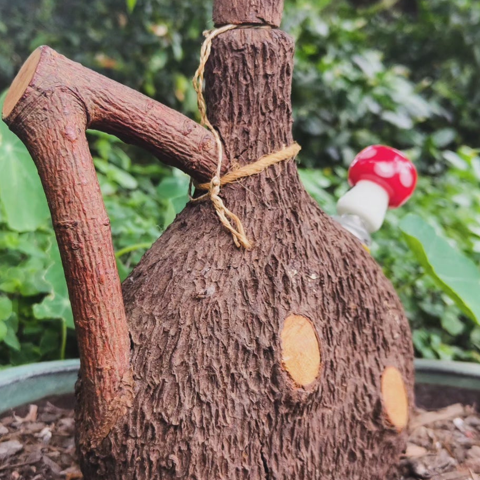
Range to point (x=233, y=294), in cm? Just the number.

28.3

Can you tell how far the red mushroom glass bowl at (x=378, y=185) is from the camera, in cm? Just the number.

34.2

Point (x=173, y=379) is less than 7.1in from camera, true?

no

